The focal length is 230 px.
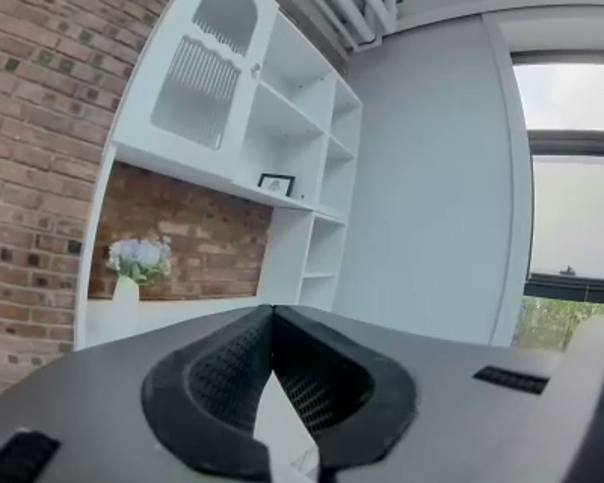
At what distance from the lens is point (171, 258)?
2.440ft

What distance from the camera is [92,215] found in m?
0.320

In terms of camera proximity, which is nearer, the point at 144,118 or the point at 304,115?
the point at 144,118

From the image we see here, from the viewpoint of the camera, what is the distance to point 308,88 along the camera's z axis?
893 millimetres

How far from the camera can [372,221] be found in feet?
4.310

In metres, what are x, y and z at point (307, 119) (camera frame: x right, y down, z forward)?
(0.029, -0.438, 0.749)

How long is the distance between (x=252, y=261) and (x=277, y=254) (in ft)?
0.544

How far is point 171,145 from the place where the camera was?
38.8 centimetres

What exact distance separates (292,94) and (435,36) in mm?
1156

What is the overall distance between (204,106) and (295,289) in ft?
2.283

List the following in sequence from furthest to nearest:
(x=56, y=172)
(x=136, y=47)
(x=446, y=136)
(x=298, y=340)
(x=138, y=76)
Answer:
(x=446, y=136) > (x=136, y=47) > (x=56, y=172) > (x=138, y=76) > (x=298, y=340)

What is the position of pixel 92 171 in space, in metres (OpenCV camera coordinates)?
(-0.609, -0.178, 0.476)

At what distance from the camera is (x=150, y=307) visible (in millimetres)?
644

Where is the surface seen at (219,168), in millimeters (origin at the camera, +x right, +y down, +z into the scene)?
(-193, -169, 489)

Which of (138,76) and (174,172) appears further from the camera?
(174,172)

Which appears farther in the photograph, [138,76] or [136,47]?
[136,47]

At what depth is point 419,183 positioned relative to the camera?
3.843ft

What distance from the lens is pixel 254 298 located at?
0.996 metres

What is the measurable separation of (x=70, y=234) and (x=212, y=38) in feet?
2.242

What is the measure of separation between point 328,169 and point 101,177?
99.2 centimetres

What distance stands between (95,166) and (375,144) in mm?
1418

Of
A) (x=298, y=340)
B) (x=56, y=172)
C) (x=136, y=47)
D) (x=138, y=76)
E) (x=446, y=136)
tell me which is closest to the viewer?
(x=298, y=340)

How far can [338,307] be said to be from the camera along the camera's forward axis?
1395 mm
